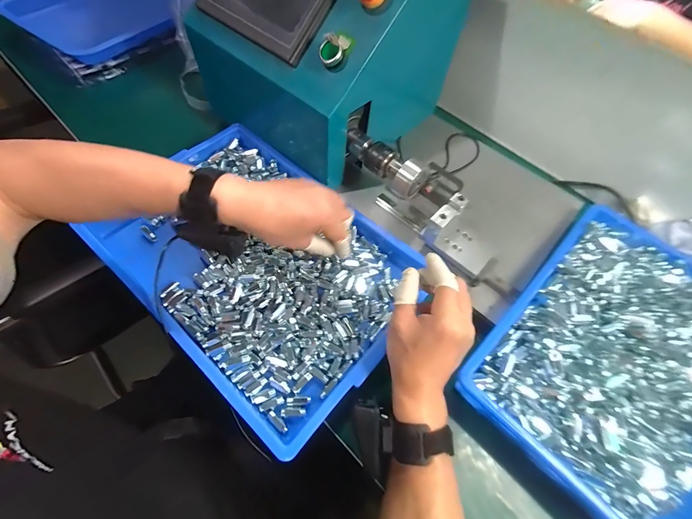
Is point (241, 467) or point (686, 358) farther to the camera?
point (241, 467)

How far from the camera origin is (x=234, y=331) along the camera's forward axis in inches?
15.76

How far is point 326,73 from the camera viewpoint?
38.8 cm

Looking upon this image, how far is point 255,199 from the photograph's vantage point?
0.319 m

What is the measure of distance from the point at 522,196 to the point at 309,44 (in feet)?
1.315

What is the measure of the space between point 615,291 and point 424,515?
13.63 inches

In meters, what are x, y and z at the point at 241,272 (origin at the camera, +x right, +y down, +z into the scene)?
(-0.143, 0.017, 0.438)

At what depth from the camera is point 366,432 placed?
334mm

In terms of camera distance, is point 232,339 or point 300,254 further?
point 300,254

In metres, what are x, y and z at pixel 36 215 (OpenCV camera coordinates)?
(-0.295, -0.042, 0.308)

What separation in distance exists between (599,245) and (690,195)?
16.4cm

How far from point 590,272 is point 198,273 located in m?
0.522

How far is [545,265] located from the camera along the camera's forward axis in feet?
1.416

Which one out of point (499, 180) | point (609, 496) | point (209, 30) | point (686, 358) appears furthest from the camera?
point (499, 180)

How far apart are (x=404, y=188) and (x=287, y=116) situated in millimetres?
270

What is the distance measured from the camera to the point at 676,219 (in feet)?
1.579

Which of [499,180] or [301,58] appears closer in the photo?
[301,58]

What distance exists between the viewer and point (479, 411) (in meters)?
0.385

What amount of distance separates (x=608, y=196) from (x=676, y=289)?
0.674ft

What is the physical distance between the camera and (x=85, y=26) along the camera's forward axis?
77.1cm

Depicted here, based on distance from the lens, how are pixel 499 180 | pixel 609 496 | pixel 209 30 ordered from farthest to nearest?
pixel 499 180 > pixel 209 30 > pixel 609 496

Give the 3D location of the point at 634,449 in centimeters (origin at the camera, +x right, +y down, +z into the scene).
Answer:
(29.2, 19.2, 32.7)

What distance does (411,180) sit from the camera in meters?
0.416
